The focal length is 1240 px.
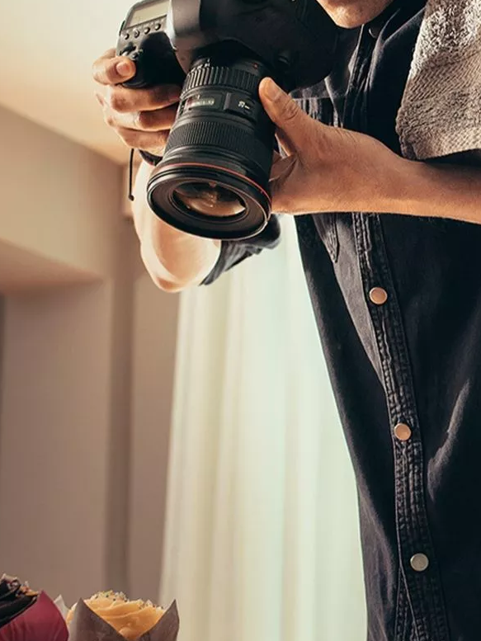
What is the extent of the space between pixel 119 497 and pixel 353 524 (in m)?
0.68

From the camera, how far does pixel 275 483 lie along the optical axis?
8.15 feet

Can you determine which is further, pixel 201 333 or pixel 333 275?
pixel 201 333

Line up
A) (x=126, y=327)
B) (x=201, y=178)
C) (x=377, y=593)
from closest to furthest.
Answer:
(x=201, y=178), (x=377, y=593), (x=126, y=327)

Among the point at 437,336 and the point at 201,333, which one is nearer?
the point at 437,336

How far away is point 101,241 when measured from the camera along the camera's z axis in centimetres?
295

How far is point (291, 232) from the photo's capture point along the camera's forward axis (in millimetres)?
2579

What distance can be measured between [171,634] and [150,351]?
1.93 m

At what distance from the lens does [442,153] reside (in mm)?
689

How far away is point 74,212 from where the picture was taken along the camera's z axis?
288 centimetres

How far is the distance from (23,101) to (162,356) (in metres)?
0.66

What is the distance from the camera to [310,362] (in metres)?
2.47

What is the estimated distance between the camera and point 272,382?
2550 millimetres

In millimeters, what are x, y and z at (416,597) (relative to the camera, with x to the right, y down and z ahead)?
(109, 171, 769)

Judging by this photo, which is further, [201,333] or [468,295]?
[201,333]

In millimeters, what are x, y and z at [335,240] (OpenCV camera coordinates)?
(66, -56, 872)

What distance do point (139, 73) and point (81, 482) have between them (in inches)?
81.8

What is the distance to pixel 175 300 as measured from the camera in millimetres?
2889

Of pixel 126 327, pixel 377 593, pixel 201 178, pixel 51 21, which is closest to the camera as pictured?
pixel 201 178

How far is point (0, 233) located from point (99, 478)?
601 mm

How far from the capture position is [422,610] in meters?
0.77

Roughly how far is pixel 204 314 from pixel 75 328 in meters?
0.41

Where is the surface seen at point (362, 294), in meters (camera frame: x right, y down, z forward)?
(0.08, -0.02, 0.83)
